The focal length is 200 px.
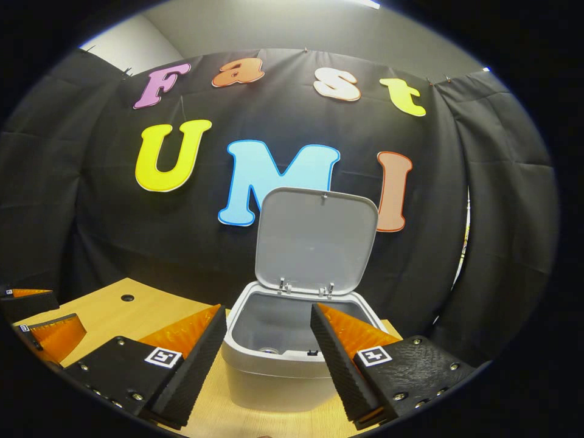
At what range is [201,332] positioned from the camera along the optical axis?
86 millimetres

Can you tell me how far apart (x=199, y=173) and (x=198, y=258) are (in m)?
0.310

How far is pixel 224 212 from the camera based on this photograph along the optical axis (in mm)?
545

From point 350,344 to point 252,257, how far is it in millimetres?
509

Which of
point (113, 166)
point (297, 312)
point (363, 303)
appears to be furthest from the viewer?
point (113, 166)

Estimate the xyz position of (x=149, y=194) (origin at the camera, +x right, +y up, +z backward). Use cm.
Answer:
(-48.4, 10.2, -53.3)

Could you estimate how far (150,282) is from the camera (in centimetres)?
56.0

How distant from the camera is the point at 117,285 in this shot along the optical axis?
0.465 m

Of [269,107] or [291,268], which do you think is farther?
[269,107]

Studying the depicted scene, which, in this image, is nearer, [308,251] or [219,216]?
[308,251]

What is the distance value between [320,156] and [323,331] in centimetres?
52.2

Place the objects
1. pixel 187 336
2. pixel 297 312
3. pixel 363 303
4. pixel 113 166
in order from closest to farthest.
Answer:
pixel 187 336 < pixel 363 303 < pixel 297 312 < pixel 113 166

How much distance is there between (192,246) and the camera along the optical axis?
55.6 centimetres

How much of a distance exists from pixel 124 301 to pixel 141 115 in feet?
2.660

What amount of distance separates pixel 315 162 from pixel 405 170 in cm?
32.4

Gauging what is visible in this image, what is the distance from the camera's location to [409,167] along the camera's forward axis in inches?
22.24

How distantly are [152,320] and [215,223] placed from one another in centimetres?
39.7

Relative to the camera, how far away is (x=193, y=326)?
0.300ft

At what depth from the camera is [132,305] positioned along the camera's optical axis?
0.398 meters

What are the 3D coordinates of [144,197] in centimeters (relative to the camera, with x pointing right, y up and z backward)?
(-51.1, 9.2, -53.2)

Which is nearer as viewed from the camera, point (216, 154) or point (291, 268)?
point (291, 268)

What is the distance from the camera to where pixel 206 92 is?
21.01 inches

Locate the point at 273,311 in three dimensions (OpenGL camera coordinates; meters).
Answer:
(-0.031, -0.198, -0.329)
